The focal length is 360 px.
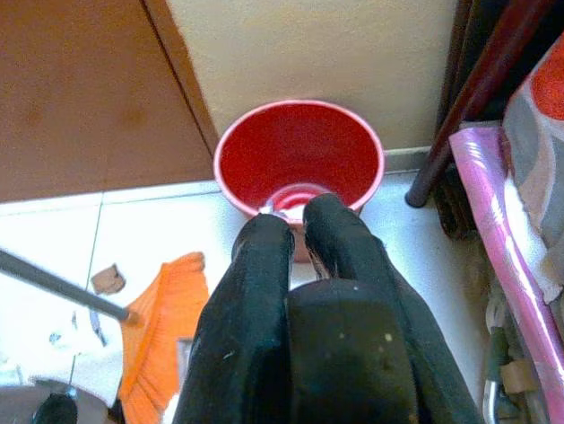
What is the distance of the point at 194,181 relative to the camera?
3.122 feet

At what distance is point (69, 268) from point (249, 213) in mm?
580

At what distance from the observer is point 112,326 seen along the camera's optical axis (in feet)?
2.560

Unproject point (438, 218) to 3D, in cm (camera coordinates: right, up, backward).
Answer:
(36.1, -1.5, -84.0)

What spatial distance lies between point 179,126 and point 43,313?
514mm

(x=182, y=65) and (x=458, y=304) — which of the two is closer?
(x=182, y=65)

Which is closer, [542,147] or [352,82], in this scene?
[542,147]

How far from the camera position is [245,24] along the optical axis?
1.849 ft

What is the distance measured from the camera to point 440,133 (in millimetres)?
616

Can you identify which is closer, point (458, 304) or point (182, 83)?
point (182, 83)

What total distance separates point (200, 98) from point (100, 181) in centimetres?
40.1

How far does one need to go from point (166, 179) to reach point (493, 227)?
73.6 cm

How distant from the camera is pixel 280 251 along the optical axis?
0.073 metres

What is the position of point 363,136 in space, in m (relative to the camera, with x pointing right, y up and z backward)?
(0.145, 0.133, -0.646)

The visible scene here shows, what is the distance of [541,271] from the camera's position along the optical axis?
0.440 metres

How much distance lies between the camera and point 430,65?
24.75 inches

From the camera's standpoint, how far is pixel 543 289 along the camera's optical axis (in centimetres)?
43.5

